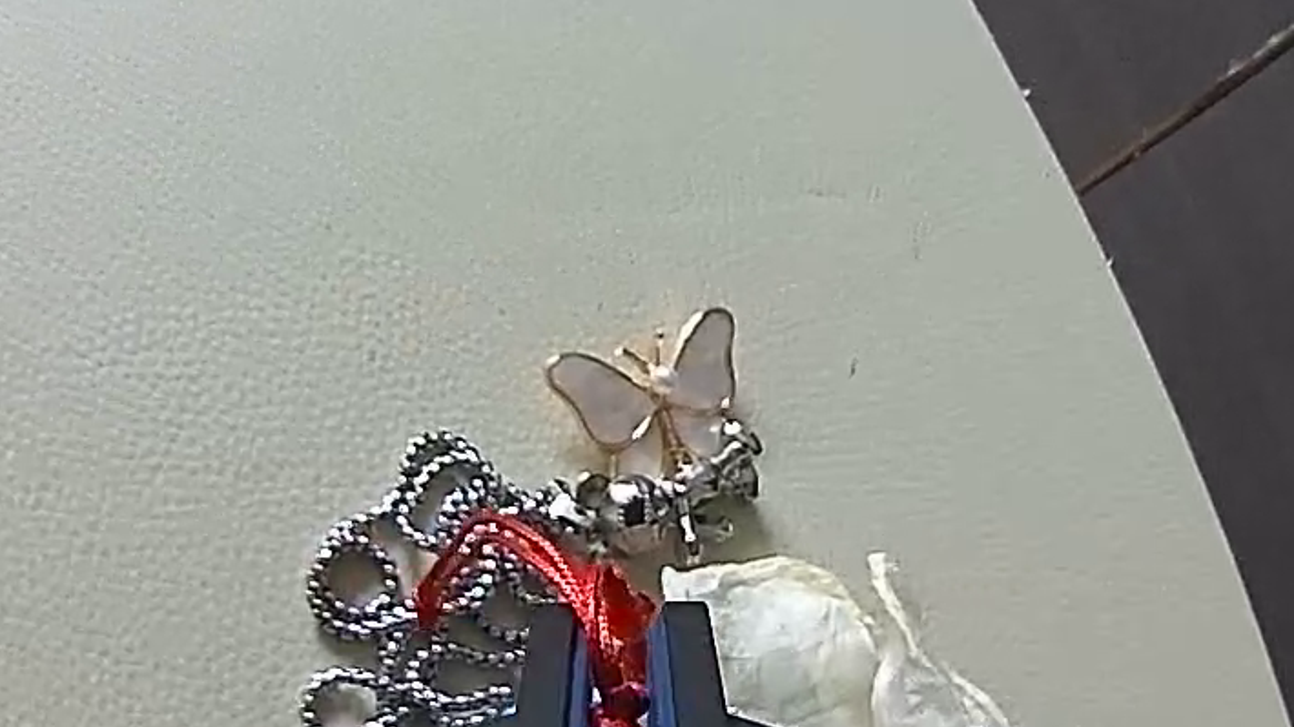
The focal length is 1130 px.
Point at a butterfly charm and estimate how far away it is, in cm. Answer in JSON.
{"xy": [626, 398], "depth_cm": 20.4}
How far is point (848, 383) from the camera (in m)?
0.236
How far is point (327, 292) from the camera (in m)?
0.192
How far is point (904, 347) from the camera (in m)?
0.246
